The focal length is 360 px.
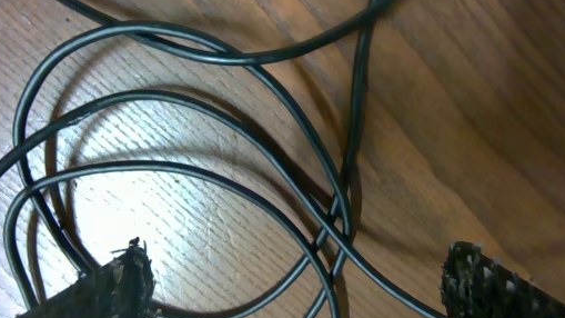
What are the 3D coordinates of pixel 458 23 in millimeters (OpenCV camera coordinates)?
(74, -57, 148)

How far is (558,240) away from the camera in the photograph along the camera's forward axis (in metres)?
0.17

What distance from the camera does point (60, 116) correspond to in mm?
162

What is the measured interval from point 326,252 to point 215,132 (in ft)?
0.25

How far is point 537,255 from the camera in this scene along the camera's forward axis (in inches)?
6.62

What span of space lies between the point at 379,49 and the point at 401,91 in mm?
21

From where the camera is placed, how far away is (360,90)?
0.15 meters

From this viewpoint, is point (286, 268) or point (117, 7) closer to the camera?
point (117, 7)

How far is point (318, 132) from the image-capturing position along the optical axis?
6.28 inches

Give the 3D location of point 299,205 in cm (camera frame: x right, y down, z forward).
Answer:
(0.8, 2.1, 16.7)

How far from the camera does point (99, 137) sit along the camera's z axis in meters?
0.16

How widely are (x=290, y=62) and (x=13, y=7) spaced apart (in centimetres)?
12.0

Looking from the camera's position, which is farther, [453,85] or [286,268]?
[286,268]

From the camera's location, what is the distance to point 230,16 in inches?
5.92

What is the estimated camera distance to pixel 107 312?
8.3 cm

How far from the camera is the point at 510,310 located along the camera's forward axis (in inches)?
2.61

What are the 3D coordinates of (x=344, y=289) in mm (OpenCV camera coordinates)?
(30, 63, 175)

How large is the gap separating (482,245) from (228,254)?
12.0cm

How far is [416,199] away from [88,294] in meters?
0.14

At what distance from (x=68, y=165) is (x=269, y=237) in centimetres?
9.8
